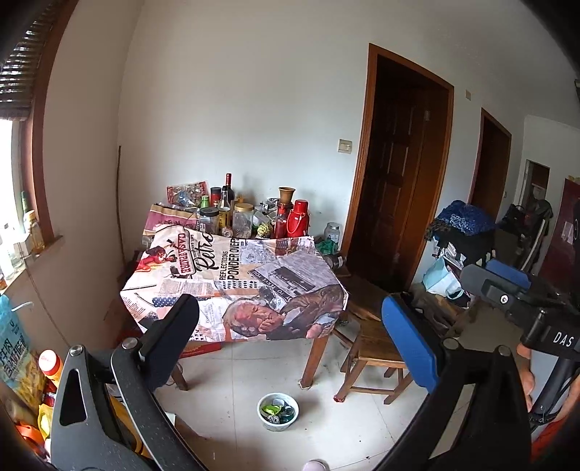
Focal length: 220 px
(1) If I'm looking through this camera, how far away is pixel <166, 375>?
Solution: 7.7 centimetres
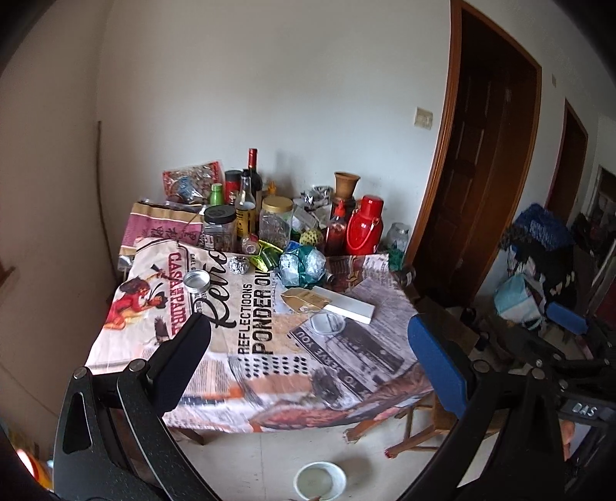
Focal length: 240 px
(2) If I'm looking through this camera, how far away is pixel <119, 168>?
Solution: 73.4 centimetres
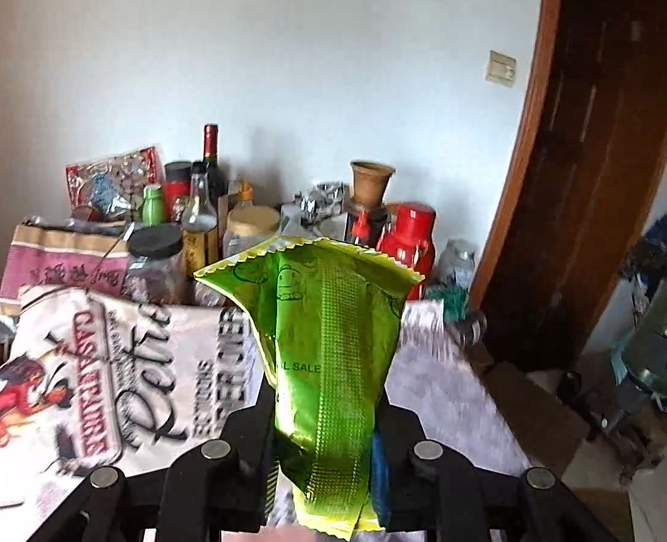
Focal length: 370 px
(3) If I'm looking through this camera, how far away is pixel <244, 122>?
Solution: 77.7 centimetres
